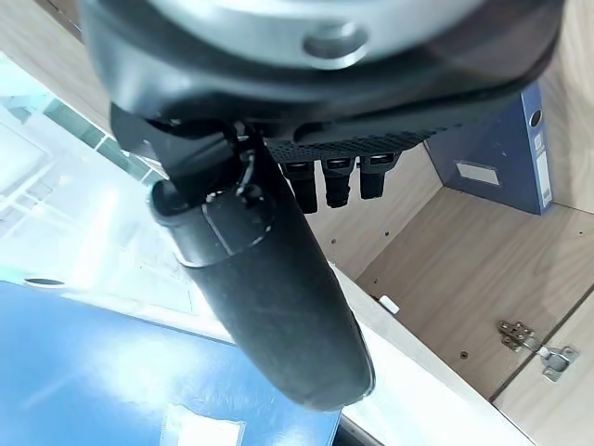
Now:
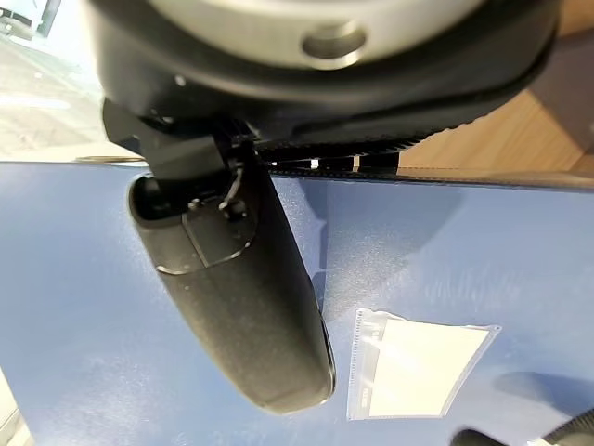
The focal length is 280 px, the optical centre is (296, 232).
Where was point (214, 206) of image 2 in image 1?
on the gripper
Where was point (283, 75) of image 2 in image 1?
on the gripper
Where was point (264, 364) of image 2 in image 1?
moved
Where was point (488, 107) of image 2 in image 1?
on the gripper
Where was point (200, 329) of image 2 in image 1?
on the gripper
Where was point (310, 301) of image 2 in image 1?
on the gripper
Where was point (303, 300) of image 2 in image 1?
on the gripper
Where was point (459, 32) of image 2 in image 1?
on the gripper
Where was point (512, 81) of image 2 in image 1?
on the gripper
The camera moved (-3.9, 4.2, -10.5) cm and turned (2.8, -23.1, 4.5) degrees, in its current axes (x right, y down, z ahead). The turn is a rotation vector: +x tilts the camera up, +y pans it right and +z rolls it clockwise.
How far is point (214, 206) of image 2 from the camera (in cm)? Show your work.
In image 1: it moves with the camera, so can't triangulate
Depth ≈ 5.5 cm
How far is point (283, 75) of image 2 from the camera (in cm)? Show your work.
In image 1: it moves with the camera, so can't triangulate
Depth ≈ 4.4 cm
